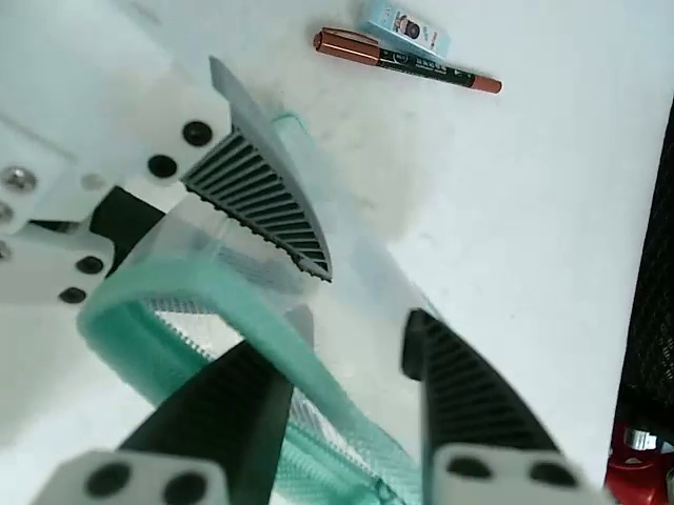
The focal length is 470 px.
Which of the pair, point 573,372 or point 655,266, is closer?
point 573,372

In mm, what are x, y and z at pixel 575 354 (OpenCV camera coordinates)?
(207, 92, 433)

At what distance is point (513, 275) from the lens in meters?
0.389

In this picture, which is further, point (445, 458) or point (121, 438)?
point (121, 438)

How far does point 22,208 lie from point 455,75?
0.965ft

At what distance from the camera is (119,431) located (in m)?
0.279

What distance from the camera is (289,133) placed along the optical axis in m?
0.294

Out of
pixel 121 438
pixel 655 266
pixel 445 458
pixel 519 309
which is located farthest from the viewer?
pixel 655 266

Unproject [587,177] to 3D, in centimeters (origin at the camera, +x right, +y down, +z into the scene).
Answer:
(20.4, -6.5, 40.7)

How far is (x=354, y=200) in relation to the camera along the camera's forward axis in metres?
0.320

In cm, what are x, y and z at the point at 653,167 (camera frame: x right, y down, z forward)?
(28.3, -7.9, 44.1)

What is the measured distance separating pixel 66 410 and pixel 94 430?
2.0cm

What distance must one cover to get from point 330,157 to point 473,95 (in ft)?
0.402

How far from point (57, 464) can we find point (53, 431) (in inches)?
0.79

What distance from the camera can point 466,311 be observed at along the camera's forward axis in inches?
14.73

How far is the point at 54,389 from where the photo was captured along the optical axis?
0.260 meters

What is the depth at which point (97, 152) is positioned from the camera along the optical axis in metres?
0.093

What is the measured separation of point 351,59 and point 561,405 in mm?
352

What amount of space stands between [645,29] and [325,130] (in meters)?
0.314

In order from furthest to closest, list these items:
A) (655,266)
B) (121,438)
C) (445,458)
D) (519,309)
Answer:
(655,266) > (519,309) > (121,438) > (445,458)

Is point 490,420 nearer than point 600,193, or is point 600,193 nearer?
point 490,420

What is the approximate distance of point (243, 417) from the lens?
86 mm

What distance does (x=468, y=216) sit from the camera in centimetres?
36.1
